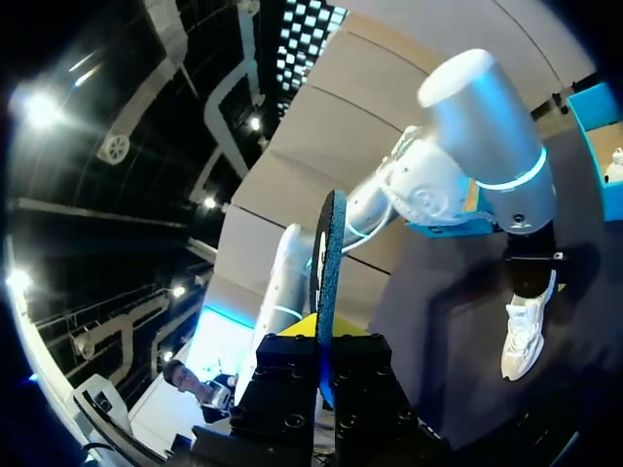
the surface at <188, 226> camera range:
5.17 meters
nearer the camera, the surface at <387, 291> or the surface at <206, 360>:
The surface at <387, 291>
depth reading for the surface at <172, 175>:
3.79 meters
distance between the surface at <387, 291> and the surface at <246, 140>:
5.89 meters
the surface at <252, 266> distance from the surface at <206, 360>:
1.12 meters
